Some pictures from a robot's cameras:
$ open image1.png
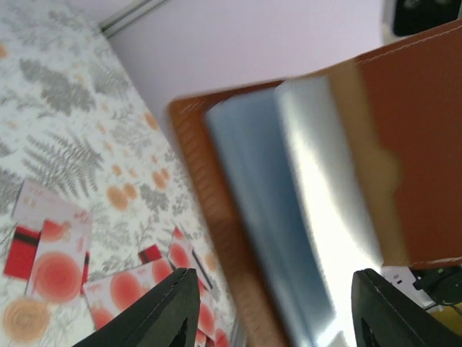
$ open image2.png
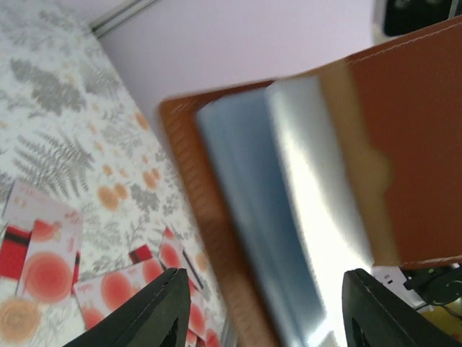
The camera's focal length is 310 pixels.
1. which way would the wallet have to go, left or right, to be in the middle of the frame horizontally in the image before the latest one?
left
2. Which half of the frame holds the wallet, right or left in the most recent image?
right
